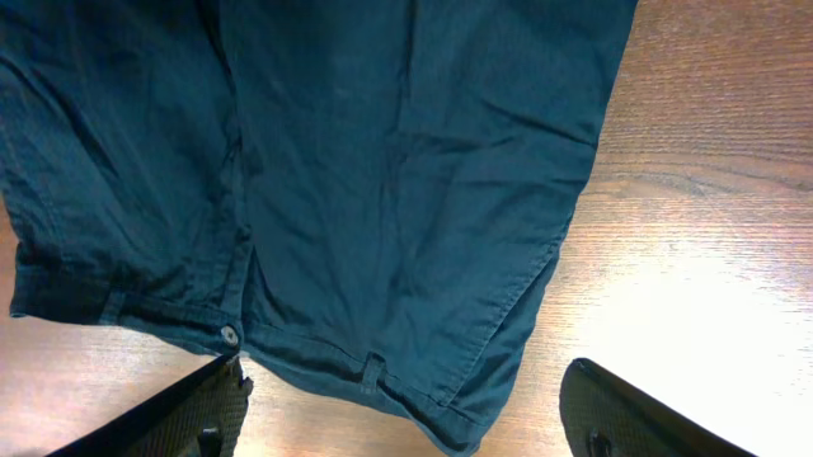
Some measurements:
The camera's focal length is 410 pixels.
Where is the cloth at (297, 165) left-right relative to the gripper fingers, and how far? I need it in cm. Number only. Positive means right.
-7

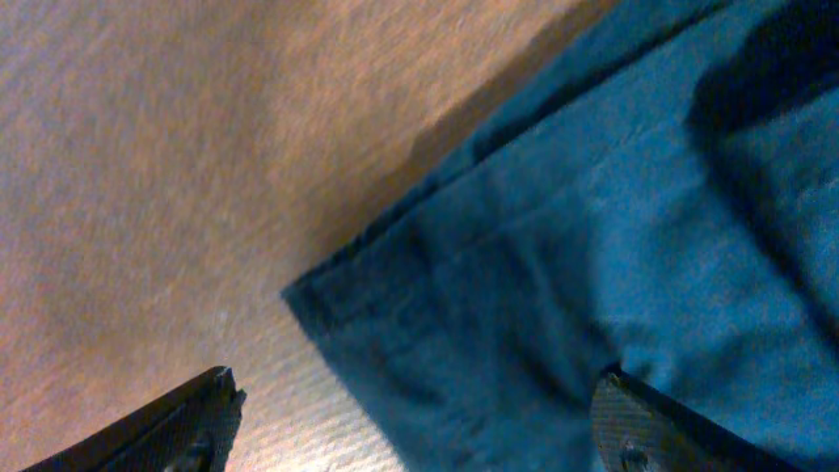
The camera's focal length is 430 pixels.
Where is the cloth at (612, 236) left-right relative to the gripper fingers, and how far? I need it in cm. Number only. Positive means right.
+4

